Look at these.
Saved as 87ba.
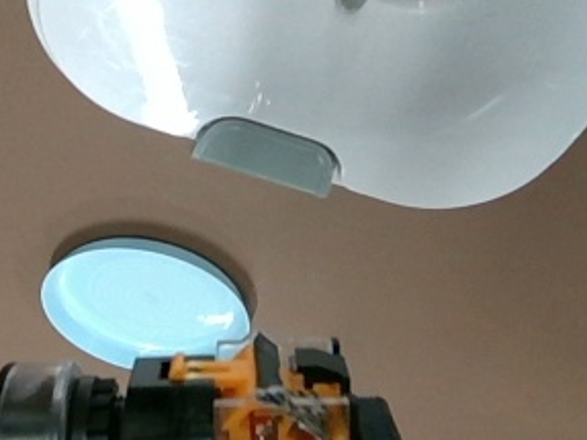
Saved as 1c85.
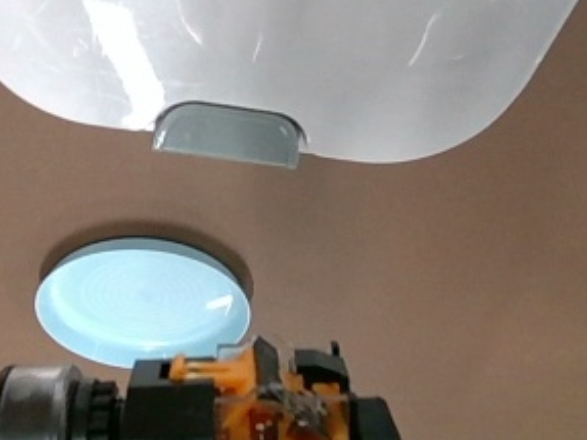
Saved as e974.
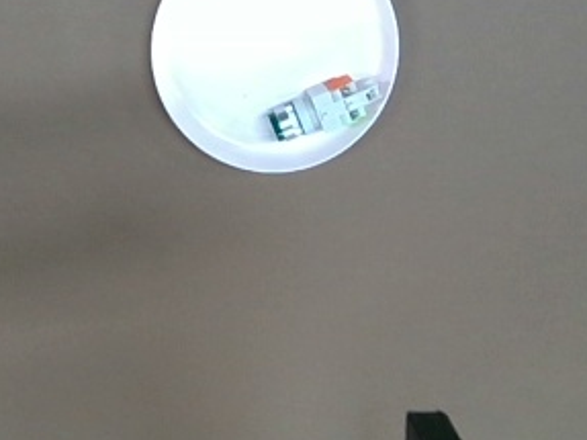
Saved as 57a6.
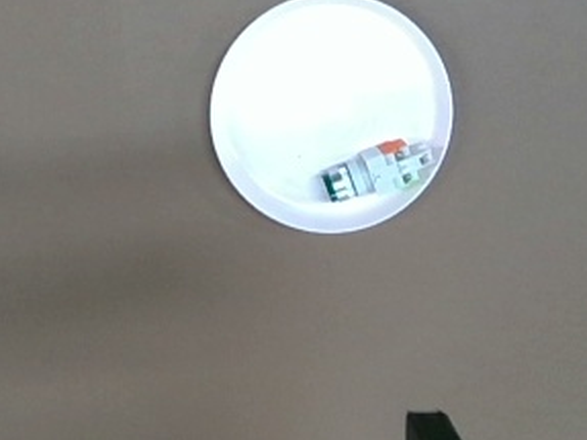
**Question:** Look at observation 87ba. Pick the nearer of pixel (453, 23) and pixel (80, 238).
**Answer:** Pixel (453, 23).

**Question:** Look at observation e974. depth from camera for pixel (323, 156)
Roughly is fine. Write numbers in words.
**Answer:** Sixty-one centimetres.

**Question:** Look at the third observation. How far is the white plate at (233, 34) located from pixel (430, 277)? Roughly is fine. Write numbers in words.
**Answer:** Twenty-six centimetres.

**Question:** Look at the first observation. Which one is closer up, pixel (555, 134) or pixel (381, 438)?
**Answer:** Pixel (381, 438).

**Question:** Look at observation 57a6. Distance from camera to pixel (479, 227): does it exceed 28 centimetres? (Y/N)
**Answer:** Y.

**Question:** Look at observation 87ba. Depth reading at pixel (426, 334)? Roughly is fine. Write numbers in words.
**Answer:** Seventy-one centimetres.

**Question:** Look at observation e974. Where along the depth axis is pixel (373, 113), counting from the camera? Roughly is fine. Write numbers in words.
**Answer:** Sixty centimetres.

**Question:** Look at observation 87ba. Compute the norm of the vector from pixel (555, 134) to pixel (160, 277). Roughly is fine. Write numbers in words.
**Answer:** Forty-one centimetres.

